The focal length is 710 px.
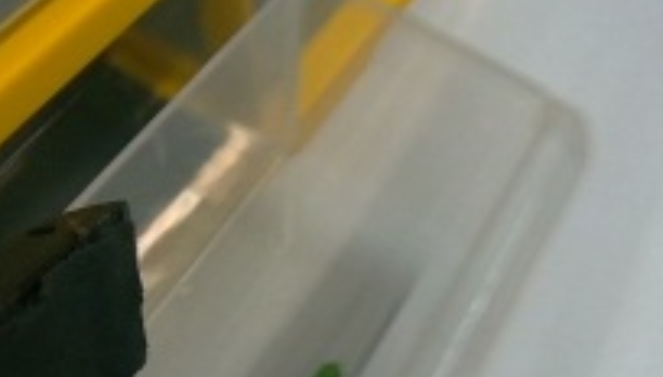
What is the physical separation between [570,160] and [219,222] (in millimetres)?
123

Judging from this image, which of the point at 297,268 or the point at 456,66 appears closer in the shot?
the point at 456,66

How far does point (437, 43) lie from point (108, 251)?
0.10 m

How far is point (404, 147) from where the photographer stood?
197 mm

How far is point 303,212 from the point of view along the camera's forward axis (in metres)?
0.25

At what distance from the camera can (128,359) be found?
0.08m

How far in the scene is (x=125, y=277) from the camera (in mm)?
85

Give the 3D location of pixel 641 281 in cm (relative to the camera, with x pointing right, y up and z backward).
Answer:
(11.2, -3.3, -24.2)

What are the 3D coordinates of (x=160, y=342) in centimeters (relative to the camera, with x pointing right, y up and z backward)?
(-5.2, -4.8, -22.4)

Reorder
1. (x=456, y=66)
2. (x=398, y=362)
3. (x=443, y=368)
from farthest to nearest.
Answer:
(x=398, y=362) > (x=456, y=66) > (x=443, y=368)

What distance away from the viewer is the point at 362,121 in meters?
0.20

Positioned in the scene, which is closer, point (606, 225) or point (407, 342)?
point (407, 342)

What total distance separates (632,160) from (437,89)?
13.8 centimetres

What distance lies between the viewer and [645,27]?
0.30 m

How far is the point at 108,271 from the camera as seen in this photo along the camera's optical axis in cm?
8.2

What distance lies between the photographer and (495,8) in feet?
0.99

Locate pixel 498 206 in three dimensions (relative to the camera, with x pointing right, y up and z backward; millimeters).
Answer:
(33, -4, -137)

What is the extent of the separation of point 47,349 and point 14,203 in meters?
0.18

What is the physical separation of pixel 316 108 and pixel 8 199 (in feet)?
0.34

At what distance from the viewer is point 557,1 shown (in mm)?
306

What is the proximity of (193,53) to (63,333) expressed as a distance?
0.16 m

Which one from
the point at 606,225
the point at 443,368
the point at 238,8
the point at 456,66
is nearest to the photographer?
the point at 443,368
